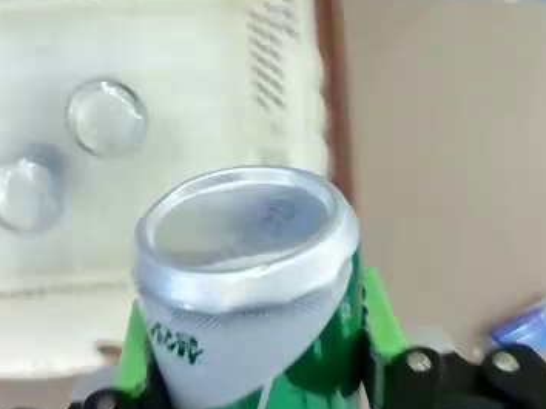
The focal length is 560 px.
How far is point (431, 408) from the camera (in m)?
0.09
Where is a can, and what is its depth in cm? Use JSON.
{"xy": [246, 255], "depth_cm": 10.8}
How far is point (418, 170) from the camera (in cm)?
56.4
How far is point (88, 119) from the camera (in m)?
0.35
